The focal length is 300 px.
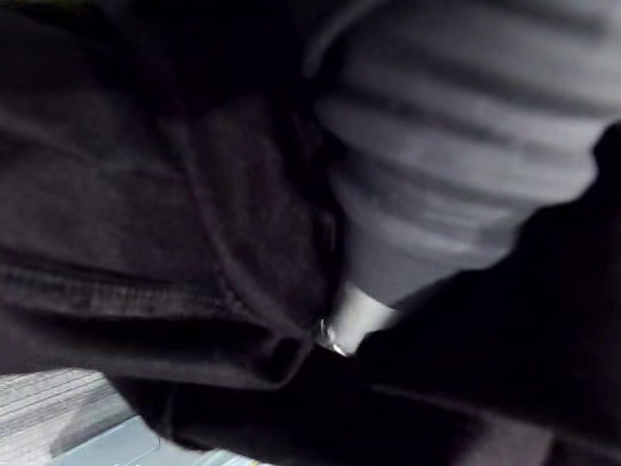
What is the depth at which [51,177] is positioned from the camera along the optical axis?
0.087 metres

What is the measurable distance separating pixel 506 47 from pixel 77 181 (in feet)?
0.358

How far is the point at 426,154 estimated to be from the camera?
0.203 feet

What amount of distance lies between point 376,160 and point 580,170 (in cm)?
5.5

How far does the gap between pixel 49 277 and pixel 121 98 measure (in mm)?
56

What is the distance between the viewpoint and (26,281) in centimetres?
8.6

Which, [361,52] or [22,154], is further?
[22,154]

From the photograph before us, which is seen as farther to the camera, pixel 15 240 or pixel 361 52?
pixel 15 240

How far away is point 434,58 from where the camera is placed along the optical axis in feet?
0.167

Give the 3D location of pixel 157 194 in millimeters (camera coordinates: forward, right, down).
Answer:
(88, -44, -11)

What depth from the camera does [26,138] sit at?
83 millimetres

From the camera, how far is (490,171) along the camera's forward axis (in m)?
0.063

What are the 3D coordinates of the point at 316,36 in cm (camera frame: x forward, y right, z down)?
(6.0, 0.1, -3.9)

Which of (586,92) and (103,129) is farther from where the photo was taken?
(103,129)

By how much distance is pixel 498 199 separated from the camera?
7.3cm

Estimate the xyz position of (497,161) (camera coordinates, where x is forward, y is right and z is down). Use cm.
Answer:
(6.1, 3.8, -1.5)

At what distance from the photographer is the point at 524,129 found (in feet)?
0.211

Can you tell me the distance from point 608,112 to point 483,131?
0.038 metres

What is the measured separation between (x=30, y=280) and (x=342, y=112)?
3.88 inches

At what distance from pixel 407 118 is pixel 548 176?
0.045 meters

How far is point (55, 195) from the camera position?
0.088 metres
